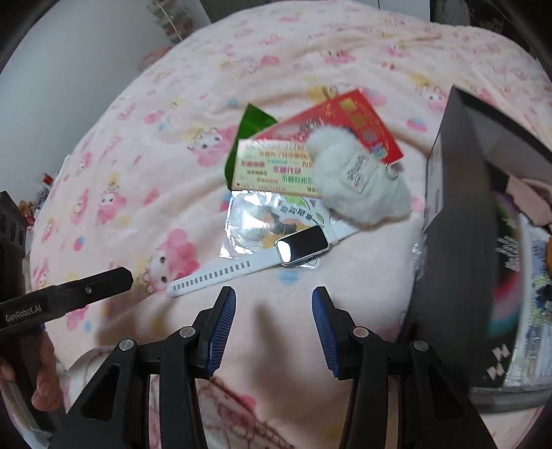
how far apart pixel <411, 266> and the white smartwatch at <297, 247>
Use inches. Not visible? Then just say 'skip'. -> They're about 3.8 inches apart.
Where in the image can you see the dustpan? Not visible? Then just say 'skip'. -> skip
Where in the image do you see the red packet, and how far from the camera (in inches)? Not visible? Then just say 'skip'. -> <352, 121>, 6.8 inches
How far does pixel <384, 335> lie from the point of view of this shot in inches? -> Close to 5.0 inches.
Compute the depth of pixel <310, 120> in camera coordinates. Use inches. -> The depth is 7.2 inches.
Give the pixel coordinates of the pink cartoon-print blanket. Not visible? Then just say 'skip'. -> <145, 166>
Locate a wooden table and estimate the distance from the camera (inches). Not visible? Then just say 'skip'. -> skip
